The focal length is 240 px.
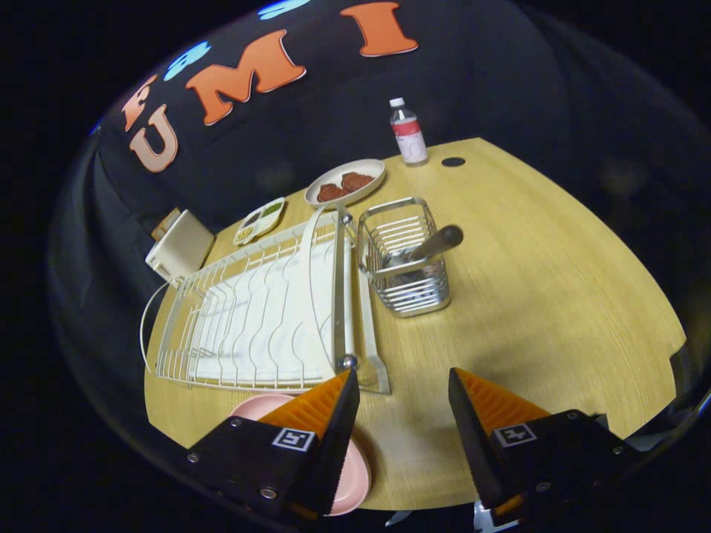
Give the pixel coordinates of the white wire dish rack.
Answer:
[266, 311]

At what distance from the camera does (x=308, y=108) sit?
496mm

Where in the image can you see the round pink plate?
(355,474)

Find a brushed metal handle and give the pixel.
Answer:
(436, 243)

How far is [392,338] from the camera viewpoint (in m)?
0.237

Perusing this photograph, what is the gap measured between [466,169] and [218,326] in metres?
0.573

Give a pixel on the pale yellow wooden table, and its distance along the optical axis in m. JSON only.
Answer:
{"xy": [546, 296], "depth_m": 0.191}

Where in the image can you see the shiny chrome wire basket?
(406,258)

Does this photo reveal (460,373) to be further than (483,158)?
No

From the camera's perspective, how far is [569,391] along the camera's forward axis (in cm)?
11.7

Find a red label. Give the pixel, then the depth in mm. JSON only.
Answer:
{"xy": [408, 129], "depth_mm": 402}

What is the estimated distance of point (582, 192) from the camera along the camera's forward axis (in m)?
0.542

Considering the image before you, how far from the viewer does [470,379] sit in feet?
0.356

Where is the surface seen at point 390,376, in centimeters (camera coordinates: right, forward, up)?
(3.0, 21.1, -12.2)

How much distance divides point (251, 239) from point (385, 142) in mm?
444

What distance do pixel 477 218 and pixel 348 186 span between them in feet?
0.950

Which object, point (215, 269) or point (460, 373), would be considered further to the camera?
point (215, 269)

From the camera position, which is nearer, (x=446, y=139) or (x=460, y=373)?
(x=460, y=373)

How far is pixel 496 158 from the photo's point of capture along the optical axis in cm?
40.0

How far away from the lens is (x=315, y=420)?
86 millimetres

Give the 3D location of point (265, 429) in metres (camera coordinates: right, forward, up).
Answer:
(-0.038, 0.067, -0.069)

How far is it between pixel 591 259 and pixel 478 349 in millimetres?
193

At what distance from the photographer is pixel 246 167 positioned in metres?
0.645
